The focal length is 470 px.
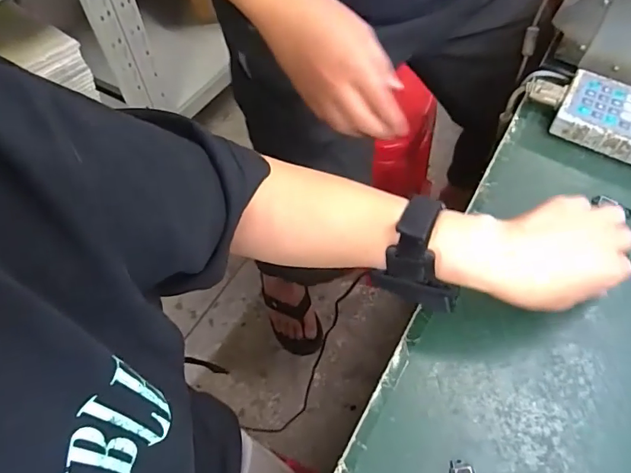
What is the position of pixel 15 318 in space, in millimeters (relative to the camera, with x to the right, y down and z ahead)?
(-117, 32, 193)

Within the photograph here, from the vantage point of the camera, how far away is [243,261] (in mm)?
1223

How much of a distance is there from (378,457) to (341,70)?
0.331m

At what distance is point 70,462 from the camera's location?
223 mm

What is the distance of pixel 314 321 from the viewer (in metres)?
1.124

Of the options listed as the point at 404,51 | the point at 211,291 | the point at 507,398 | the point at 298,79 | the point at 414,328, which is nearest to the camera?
the point at 507,398

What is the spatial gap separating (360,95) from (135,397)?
0.325 m

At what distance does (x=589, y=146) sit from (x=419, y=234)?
302 millimetres

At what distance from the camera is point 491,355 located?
372mm

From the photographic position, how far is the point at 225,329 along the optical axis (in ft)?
3.782

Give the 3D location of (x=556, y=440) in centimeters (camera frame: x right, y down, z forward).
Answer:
(18.1, 15.3, 33.9)

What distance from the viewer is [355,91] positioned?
446 millimetres

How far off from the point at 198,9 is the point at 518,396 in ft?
4.928

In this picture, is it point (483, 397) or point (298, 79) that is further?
point (298, 79)

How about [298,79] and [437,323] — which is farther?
[298,79]

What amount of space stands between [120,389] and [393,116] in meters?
0.348

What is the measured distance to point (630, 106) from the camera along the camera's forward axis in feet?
1.598

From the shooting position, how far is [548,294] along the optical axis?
12.68 inches

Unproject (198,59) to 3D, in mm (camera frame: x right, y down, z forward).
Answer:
(-310, -478, 1285)

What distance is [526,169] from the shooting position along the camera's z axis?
19.04 inches

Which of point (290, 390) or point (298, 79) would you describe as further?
point (290, 390)

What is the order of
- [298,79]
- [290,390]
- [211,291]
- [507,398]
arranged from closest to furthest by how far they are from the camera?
1. [507,398]
2. [298,79]
3. [290,390]
4. [211,291]

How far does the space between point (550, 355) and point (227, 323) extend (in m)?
0.897
